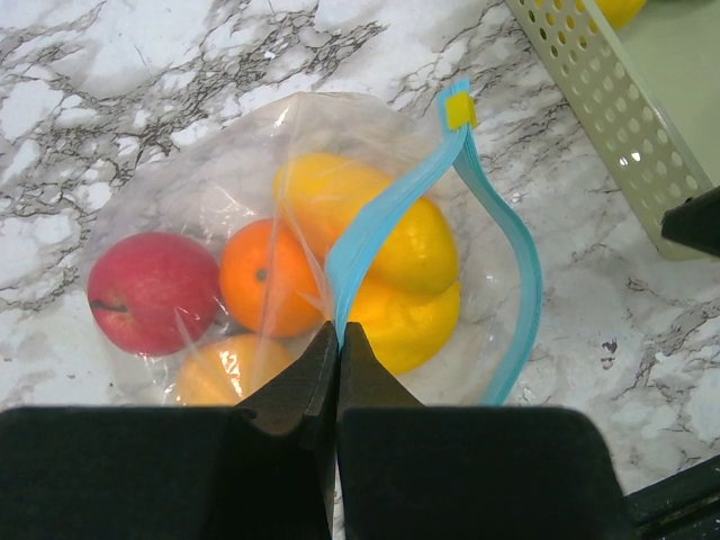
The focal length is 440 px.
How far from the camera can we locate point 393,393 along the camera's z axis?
8.5 cm

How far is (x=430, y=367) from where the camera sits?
1.019 ft

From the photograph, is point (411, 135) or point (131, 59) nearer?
point (411, 135)

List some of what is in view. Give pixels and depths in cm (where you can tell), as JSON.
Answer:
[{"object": "red apple", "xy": [152, 290], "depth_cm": 26.1}, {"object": "clear zip-top bag", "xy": [215, 191]}]

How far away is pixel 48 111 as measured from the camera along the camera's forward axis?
350mm

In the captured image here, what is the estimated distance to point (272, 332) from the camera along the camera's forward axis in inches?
10.62

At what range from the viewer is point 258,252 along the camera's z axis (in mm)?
262

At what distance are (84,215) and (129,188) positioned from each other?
0.04 metres

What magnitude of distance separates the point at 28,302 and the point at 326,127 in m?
0.27

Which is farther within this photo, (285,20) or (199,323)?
(285,20)

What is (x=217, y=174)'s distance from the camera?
0.33m

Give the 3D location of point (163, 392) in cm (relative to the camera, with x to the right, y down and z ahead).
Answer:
(-14.8, 8.6, 32.4)

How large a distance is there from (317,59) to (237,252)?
17.2cm

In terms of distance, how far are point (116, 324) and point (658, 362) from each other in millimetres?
355

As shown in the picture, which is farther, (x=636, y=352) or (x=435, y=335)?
(x=636, y=352)

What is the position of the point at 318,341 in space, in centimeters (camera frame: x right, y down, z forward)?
(-1.2, 1.8, 12.0)

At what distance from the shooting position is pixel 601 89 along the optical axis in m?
0.27

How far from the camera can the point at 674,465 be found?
0.29 meters
